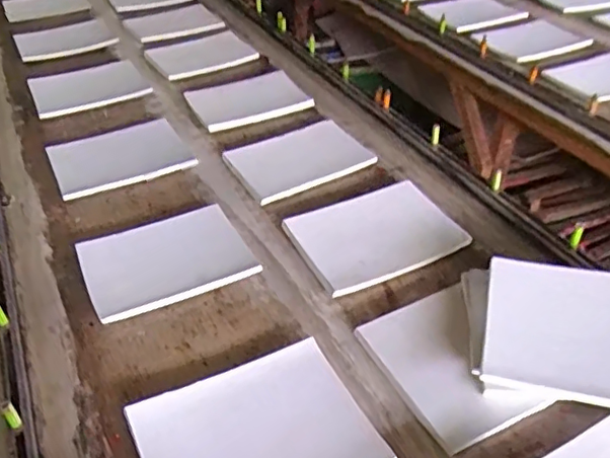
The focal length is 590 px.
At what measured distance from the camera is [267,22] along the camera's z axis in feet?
5.558

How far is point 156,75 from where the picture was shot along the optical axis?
146.8 centimetres

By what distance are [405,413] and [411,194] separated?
16.89 inches

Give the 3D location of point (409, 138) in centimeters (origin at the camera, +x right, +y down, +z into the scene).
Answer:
(21.5, -18.6, 121.1)

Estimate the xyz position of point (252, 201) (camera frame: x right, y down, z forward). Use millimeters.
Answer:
(-97, -52, 1095)

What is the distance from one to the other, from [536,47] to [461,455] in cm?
116.4

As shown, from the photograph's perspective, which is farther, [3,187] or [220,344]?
[3,187]

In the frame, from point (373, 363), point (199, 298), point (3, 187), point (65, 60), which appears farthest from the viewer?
point (65, 60)

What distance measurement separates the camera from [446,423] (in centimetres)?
73.8

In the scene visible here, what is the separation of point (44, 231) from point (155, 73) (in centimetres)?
58.6

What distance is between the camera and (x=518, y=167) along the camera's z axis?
5.746 feet

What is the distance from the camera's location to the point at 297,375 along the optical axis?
77.5cm

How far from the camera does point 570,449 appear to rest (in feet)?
2.302

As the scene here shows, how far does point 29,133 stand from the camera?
4.221 ft

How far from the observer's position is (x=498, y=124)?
1.535m

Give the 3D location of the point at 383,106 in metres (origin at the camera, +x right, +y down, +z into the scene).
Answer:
(0.168, -0.262, 1.267)

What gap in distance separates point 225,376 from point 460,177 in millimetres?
601

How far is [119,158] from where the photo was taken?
1.193 m

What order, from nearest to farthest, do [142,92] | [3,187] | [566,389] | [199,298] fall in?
[566,389] → [199,298] → [3,187] → [142,92]

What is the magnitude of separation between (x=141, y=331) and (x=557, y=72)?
43.70 inches

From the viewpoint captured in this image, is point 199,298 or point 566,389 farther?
point 199,298

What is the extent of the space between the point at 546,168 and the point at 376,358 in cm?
114.4

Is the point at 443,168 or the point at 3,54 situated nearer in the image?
the point at 443,168
